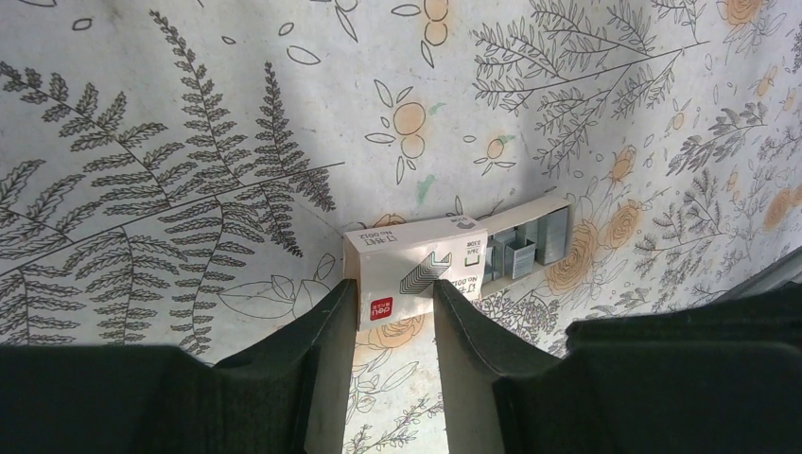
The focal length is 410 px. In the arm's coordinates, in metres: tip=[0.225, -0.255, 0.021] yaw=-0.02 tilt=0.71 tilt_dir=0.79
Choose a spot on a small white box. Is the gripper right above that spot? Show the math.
Small white box: pixel (402, 255)
Where the gripper would land: (396, 282)
Gap right in the image ≈ -0.001 m
Gap up in the image ≈ 0.013 m
Image right, in the arm's axes = (cos(yaw), sin(yaw)) = (cos(-0.02), sin(-0.02)) = (1.000, -0.020)
Image up, in the arm's axes = (-sin(yaw), cos(yaw)) = (0.020, 1.000)
Move = gap right × image right + gap up × image up = -0.001 × (1.000, -0.020) + 0.013 × (0.020, 1.000) = (-0.001, 0.013) m
Target = tip + move = (0.225, -0.255) + (-0.001, 0.013) = (0.224, -0.242) m
Distance to move = √((-0.001)² + 0.013²) = 0.013 m
Lined up (within 0.02 m)? 0.013 < 0.02, so yes
